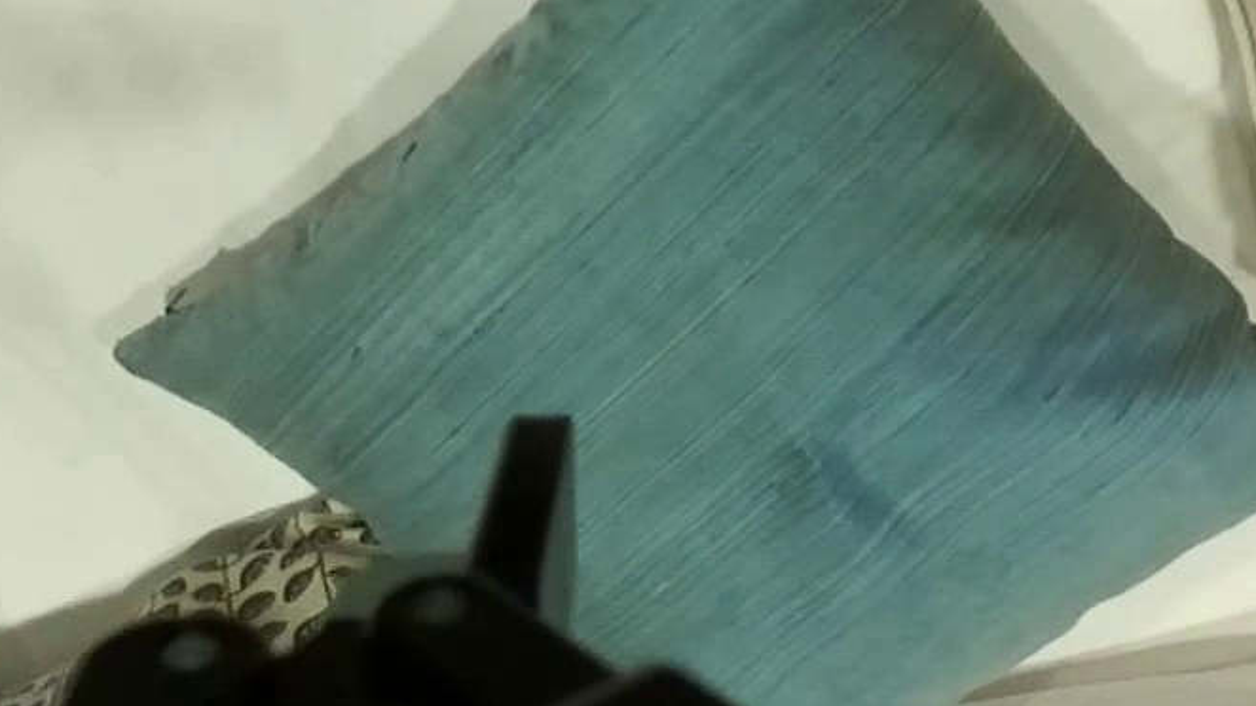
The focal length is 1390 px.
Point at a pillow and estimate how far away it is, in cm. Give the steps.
Location: (750, 230)
Edges: (492, 51), (1069, 623)
Span in the image = sqrt((1069 - 492)^2 + (623 - 51)^2) = 812 px
Physical span: about 31.0 cm
Depth = focal length * physical span / span in the image = 1390 * 31.0 / 812 = 53.1 cm
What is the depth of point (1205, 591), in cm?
72.1
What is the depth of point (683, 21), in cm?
48.0
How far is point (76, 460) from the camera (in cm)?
67.1
